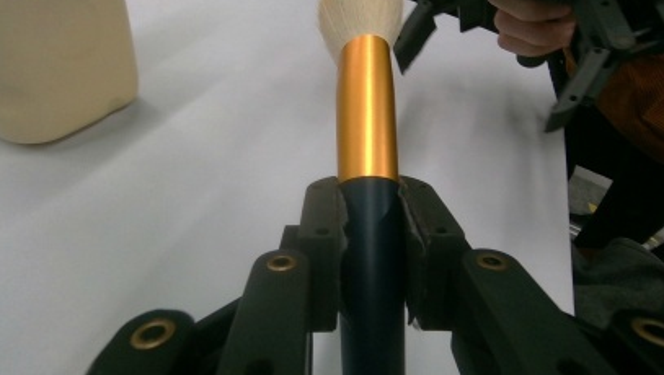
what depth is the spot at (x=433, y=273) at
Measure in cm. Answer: ~6.8 centimetres
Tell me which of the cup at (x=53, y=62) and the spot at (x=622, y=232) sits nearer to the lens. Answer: the cup at (x=53, y=62)
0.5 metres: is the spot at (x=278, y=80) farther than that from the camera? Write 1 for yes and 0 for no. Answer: 0
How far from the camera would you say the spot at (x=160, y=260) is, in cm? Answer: ~16.7 centimetres
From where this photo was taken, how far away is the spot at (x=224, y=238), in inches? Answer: ~7.2 inches
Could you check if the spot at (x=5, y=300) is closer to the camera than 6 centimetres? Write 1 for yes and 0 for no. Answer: 0
